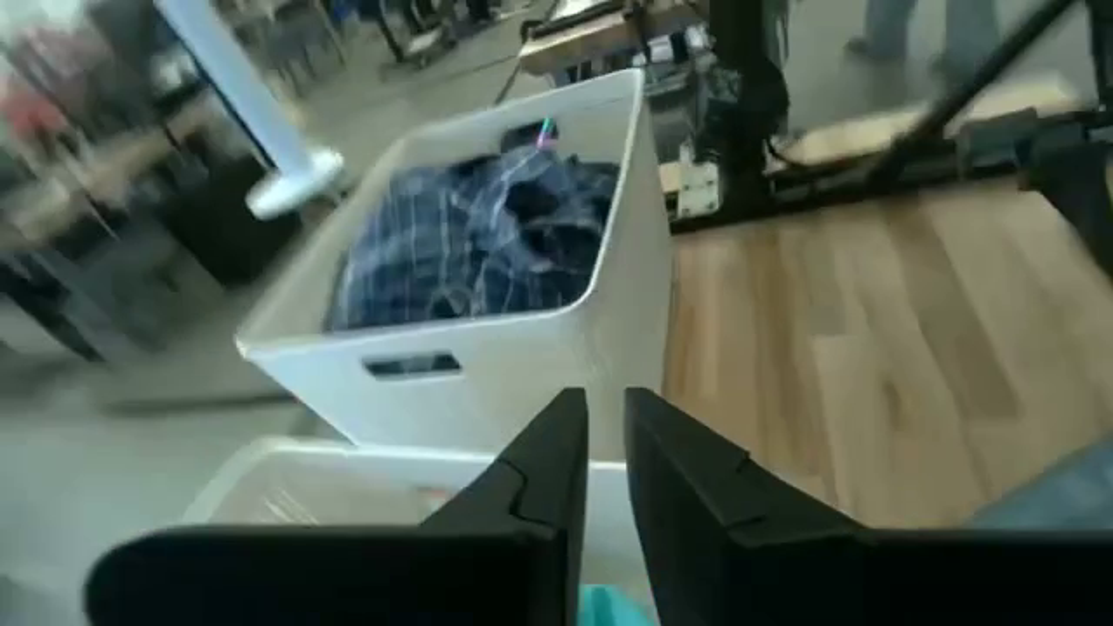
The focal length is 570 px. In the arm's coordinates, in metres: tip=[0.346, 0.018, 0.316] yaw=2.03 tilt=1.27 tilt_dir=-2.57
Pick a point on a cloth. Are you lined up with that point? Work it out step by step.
Cloth: pixel (477, 244)
Going straight down, the gripper lands: below the image
Error right in the image ≈ -0.118 m
Error up in the image ≈ 0.297 m
Image right, in the arm's axes = (cos(yaw), sin(yaw)) = (cos(2.03), sin(2.03)) = (-0.443, 0.896)
Image up, in the arm's axes = (-sin(yaw), cos(yaw)) = (-0.896, -0.443)
Move = error right × image right + error up × image up = -0.118 × (-0.443, 0.896) + 0.297 × (-0.896, -0.443) = (-0.214, -0.237) m
Target = tip + move = (0.346, 0.018) + (-0.214, -0.237) = (0.132, -0.219) m
Distance to move = √((-0.214)² + (-0.237)²) = 0.319 m
Lined up (within 0.02 m)? 0.319 ≥ 0.02, so no
